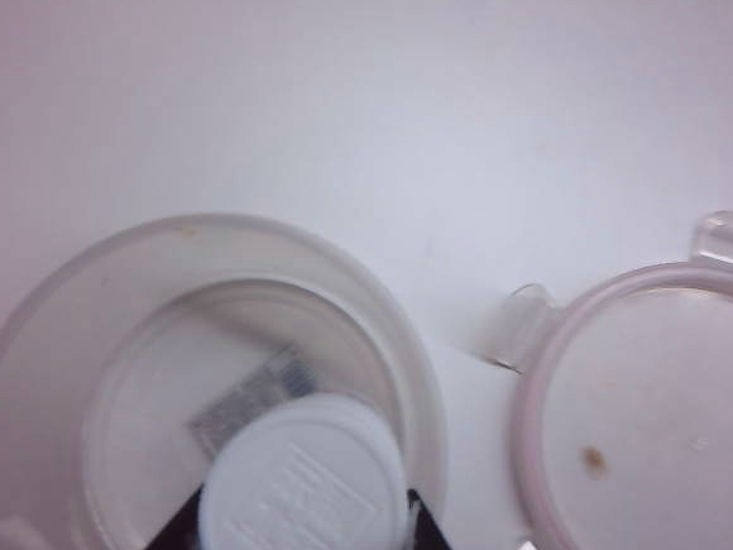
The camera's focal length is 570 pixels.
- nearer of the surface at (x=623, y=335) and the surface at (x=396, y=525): The surface at (x=396, y=525).
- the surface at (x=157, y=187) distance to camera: 27.2 centimeters.
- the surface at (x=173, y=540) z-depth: 8.0 centimeters.
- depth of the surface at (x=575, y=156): 27.2 centimeters.
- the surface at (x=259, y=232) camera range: 26.6 centimeters.
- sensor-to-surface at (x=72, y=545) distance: 24.0 centimeters.
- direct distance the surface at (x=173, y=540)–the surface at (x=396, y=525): 3.2 centimeters.
